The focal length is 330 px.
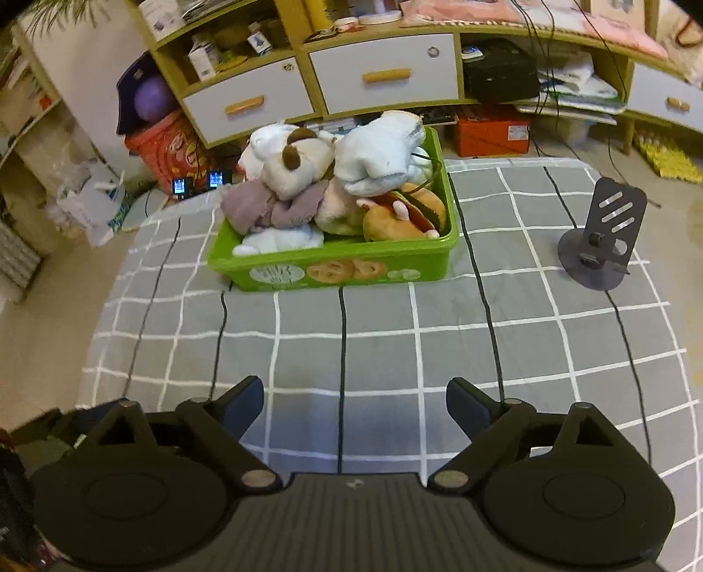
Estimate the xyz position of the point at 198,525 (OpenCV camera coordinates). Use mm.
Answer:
(-25, 36, 40)

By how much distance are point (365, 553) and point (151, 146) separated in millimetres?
1264

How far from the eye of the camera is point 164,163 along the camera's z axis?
96.3 cm

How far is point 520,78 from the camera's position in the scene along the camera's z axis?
0.610 metres

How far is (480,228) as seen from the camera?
34.8 centimetres

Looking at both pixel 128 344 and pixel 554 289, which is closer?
pixel 554 289

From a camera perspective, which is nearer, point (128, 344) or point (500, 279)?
point (500, 279)

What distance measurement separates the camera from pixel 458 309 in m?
0.305

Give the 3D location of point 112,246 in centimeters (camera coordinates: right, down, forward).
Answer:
(-108.2, -26.8, 116.0)

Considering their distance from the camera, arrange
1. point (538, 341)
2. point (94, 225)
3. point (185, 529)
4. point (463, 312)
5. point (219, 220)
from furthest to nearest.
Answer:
point (94, 225), point (219, 220), point (463, 312), point (538, 341), point (185, 529)

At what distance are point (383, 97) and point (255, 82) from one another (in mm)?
355

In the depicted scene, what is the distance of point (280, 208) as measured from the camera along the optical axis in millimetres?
324

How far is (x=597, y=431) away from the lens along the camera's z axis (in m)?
0.064

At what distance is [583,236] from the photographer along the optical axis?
251mm

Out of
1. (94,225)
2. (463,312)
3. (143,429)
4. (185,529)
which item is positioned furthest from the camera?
(94,225)

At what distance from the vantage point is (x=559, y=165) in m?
0.374

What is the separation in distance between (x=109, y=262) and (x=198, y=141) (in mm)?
637

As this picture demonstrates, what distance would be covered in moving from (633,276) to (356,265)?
1.037ft

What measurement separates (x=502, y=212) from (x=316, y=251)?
228 millimetres

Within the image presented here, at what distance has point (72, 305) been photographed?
1.051 meters

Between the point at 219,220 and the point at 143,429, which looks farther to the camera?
the point at 219,220

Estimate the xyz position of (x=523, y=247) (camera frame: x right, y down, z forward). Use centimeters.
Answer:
(18.6, -6.4, 32.2)

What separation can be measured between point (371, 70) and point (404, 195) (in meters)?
0.651
